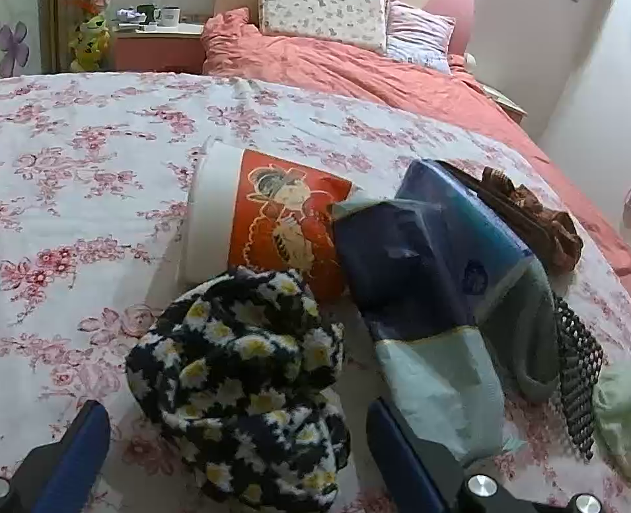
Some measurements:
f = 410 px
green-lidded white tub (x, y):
Green-lidded white tub not visible
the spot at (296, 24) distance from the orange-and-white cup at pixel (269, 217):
75.7 inches
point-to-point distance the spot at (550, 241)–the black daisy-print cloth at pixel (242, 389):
9.3 inches
